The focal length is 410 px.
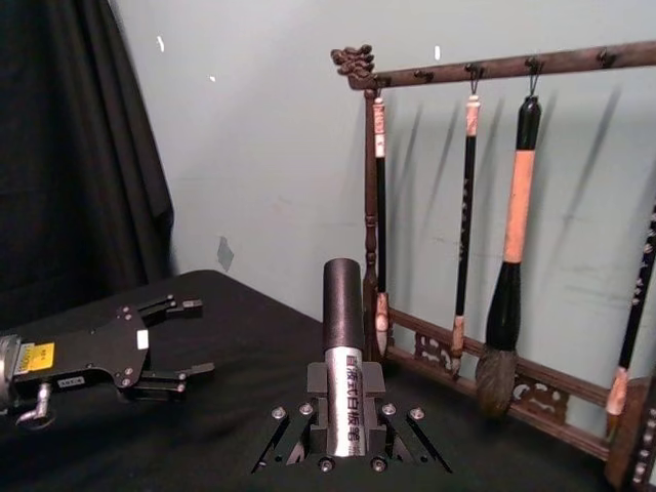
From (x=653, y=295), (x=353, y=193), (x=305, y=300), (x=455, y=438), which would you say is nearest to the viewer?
(x=653, y=295)

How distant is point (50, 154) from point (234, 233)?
0.417 meters

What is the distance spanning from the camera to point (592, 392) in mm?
294

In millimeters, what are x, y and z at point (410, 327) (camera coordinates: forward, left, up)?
(407, -86, -82)

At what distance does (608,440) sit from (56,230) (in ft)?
3.144

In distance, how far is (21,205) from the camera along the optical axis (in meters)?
0.784

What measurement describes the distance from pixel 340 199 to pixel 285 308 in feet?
0.774

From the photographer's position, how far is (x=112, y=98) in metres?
0.845

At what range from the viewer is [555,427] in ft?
1.061

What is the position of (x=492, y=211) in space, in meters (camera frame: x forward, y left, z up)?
(0.376, -0.156, 0.032)

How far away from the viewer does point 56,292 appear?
33.62 inches

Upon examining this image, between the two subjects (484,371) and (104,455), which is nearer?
(484,371)

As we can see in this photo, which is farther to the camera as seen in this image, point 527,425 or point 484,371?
point 527,425

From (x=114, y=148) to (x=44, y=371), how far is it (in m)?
0.682

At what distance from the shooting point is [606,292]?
1.060 feet

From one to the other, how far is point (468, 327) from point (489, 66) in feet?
0.862

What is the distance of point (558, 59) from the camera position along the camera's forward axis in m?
0.248

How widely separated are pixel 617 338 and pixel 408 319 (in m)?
0.175

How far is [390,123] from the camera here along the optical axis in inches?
17.11

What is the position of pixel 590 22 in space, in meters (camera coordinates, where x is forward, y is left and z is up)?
(0.285, -0.189, 0.160)

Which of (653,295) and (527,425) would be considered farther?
(527,425)

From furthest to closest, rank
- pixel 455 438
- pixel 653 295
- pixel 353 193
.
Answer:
1. pixel 353 193
2. pixel 455 438
3. pixel 653 295

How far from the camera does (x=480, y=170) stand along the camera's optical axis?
374 millimetres
